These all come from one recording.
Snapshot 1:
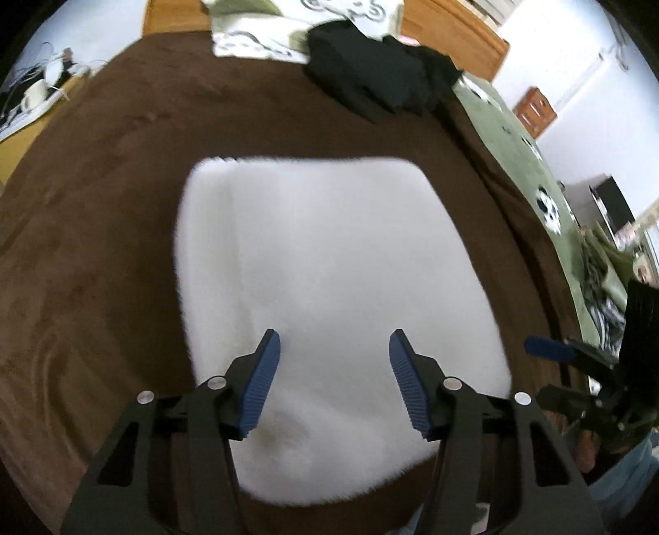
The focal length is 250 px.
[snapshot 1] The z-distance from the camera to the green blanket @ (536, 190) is 42.8 centimetres.
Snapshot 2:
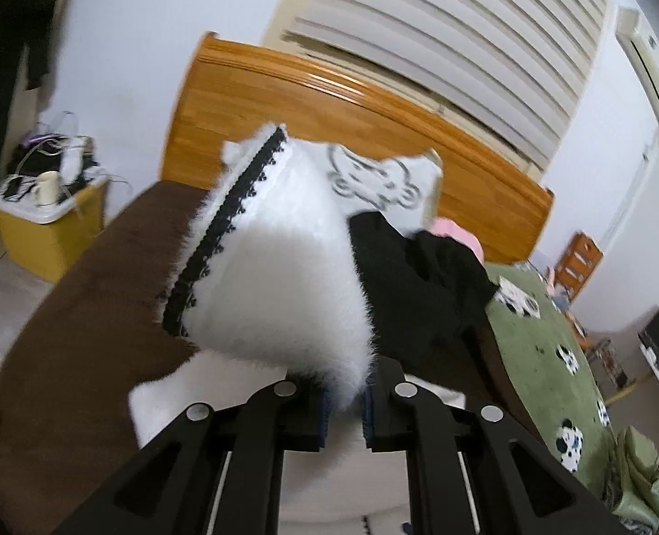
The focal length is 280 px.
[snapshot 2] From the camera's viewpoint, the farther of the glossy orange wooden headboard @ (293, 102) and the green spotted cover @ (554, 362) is the glossy orange wooden headboard.
